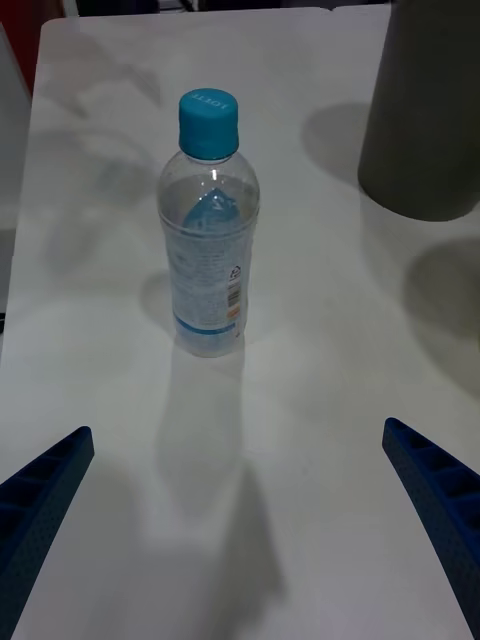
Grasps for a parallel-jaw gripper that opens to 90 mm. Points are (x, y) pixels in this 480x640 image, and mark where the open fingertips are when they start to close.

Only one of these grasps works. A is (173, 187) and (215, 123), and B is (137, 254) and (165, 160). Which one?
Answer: A

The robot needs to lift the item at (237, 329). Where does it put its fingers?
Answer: [[148, 152], [266, 175]]

